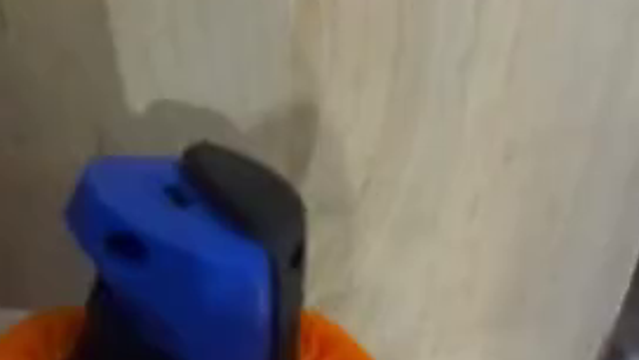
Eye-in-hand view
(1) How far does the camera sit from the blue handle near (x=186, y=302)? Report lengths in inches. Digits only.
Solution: 6.2
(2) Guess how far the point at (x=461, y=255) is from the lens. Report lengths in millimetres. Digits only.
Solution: 261
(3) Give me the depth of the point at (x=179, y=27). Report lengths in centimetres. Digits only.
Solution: 18.0
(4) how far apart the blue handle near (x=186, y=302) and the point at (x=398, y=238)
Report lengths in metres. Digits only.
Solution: 0.099
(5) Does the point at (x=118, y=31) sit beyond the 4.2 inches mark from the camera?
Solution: yes
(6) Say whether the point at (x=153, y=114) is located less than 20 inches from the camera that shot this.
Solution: yes
